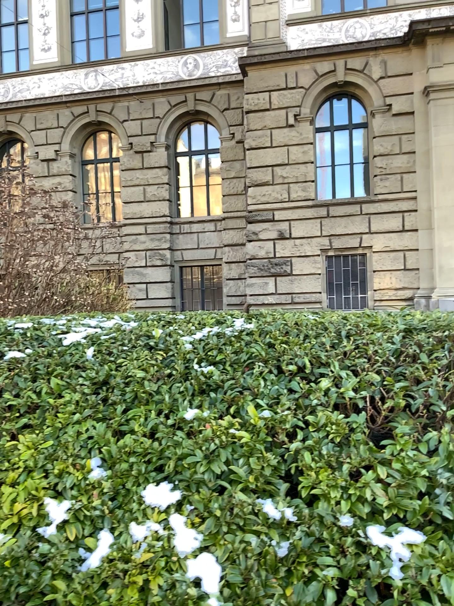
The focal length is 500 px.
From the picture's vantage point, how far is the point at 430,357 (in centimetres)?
243

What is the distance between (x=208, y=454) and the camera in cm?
201

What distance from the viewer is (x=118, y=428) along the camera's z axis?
217 cm

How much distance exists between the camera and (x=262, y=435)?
81.2 inches

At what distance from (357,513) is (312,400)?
0.59 m

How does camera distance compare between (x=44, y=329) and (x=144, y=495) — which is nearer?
(x=144, y=495)

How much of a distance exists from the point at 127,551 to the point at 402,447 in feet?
3.49

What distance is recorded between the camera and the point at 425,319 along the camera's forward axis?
114 inches

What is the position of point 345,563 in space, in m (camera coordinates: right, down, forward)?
(0.37, 0.84, 1.57)

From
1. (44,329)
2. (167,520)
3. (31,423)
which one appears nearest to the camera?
(167,520)

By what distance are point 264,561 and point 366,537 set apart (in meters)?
0.34

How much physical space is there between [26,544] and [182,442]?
2.17 ft

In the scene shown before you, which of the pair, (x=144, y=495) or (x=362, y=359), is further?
(x=362, y=359)

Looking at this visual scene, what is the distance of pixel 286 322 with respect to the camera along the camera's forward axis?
3.17 meters

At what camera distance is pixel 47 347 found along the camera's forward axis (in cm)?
282

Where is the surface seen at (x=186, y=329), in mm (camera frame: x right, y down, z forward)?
(-238, 198, 3039)

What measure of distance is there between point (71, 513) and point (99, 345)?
3.59ft

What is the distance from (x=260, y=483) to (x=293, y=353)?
2.71ft

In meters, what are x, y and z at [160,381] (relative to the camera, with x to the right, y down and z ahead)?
(-0.32, 0.42, 2.48)

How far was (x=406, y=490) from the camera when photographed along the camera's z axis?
5.75 ft

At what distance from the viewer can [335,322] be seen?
3.08 metres

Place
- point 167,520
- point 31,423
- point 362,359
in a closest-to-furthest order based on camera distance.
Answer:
point 167,520, point 31,423, point 362,359
